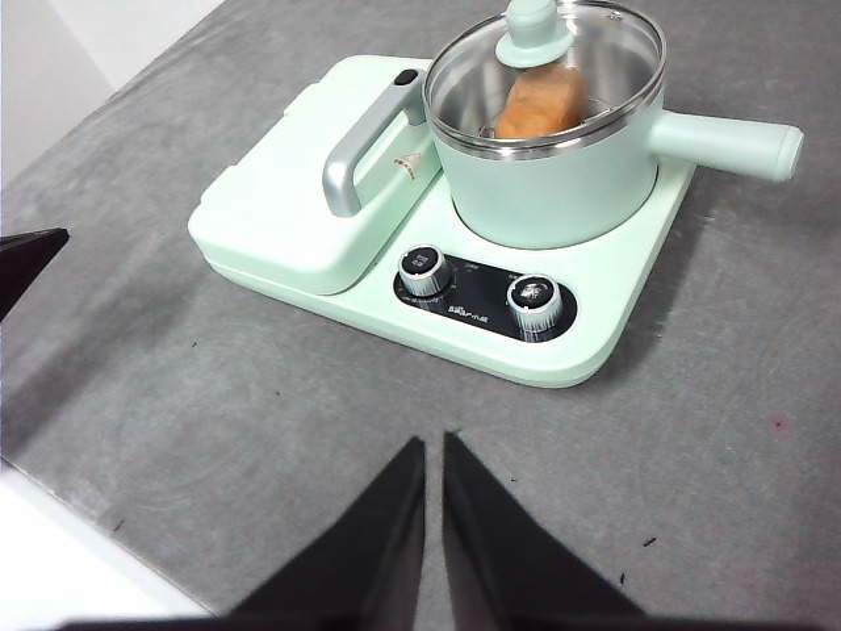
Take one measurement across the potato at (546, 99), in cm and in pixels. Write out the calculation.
Real size ≈ 5.3 cm
Edges: (504, 104), (585, 96)
Size in the image = √((585 - 504)² + (104 - 96)²) = 81 px
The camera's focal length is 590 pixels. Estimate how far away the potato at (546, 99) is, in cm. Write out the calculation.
Depth = focal length × real size / size in the image = 590 × 5.3 / 81 = 38.6 cm
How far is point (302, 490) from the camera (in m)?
0.408
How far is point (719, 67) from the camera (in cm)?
56.2
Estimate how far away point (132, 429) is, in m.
0.480
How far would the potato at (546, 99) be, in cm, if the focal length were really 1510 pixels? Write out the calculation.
Depth = focal length × real size / size in the image = 1510 × 5.3 / 81 = 98.8 cm
